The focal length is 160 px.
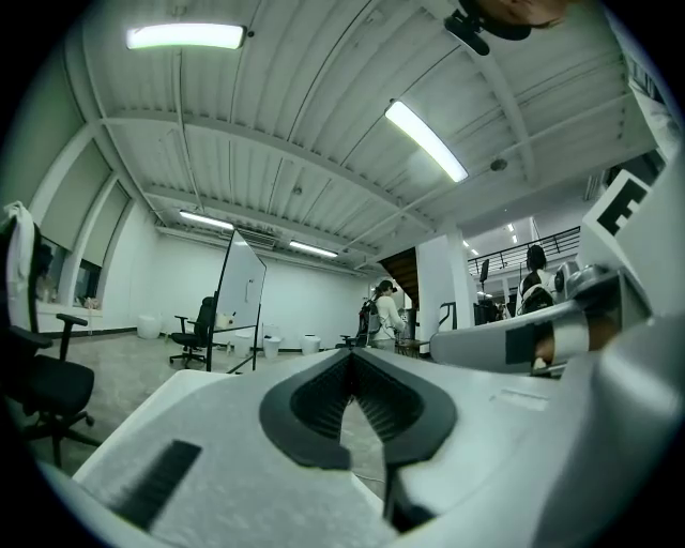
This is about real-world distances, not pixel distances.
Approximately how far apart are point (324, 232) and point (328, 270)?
1.761 m

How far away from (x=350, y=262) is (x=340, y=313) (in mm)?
1626

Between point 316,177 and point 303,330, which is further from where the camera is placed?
point 303,330

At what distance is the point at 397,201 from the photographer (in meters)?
2.373

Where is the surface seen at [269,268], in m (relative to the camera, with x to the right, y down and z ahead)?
(-2.130, -0.092, 4.196)

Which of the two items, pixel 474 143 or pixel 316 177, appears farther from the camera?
pixel 316 177

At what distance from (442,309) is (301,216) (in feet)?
11.012

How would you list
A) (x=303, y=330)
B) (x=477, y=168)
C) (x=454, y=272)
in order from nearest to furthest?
(x=477, y=168) → (x=454, y=272) → (x=303, y=330)

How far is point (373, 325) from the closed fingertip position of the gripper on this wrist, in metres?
1.793

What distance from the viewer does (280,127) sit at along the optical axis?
1375 mm

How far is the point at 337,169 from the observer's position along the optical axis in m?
1.848

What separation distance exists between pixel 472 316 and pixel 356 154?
2.831 meters

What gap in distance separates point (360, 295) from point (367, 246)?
2004mm

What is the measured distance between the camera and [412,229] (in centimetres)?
326.3

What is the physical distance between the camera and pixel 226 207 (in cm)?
253.9

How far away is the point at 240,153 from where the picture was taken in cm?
163.7

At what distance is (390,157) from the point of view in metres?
1.733

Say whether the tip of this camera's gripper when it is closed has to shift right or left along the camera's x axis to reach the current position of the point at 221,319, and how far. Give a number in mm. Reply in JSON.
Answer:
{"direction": "left", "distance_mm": 989}

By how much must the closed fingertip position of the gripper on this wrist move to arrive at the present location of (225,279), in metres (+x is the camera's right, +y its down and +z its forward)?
(-1.010, 0.017, 1.045)

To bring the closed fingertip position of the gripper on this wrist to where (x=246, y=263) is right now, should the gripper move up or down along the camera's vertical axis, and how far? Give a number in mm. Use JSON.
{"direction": "up", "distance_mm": 136}

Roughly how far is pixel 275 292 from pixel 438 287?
12.979ft

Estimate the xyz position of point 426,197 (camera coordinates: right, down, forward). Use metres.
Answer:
(1.116, -1.039, 2.026)

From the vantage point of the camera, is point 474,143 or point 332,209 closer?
point 474,143

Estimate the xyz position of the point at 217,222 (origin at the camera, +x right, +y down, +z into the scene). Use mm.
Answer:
(-2519, -966, 2606)

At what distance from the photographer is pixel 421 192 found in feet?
7.310

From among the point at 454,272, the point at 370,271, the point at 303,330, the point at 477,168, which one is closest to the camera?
the point at 477,168

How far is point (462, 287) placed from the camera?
7.299 feet
